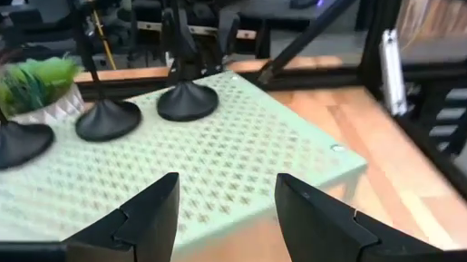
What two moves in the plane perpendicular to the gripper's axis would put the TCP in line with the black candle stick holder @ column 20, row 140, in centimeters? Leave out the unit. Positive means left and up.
(+17.4, -4.1)
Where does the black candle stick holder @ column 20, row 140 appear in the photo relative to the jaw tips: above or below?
above
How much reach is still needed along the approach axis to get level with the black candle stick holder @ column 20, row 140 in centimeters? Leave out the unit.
15.2
